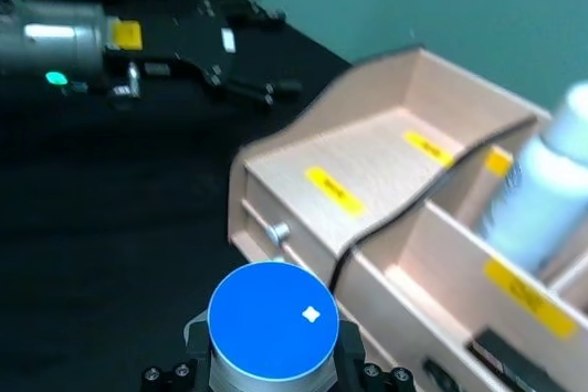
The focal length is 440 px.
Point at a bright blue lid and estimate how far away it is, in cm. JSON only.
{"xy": [273, 319], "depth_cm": 15.5}
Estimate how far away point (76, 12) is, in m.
0.30
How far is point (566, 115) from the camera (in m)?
0.20
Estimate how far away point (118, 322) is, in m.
0.31
